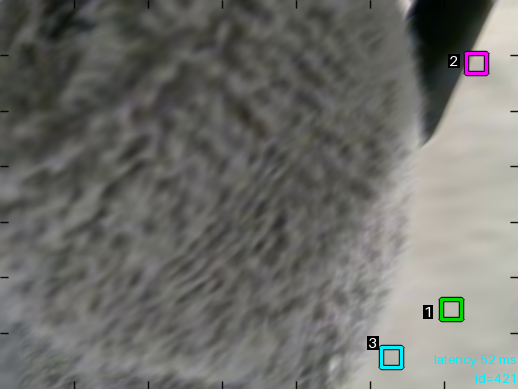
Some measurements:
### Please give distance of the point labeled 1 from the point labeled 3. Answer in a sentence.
The Euclidean distance from the point labeled 1 to the point labeled 3 measures 67 mm.

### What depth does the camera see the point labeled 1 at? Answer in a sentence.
Seen from the camera, the point labeled 1 lies at a depth of 558 mm.

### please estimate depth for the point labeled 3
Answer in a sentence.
The distance between the lens and the point labeled 3 is 552 mm.

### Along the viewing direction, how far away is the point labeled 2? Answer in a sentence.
The photo places the point labeled 2 at a depth of 590 mm.

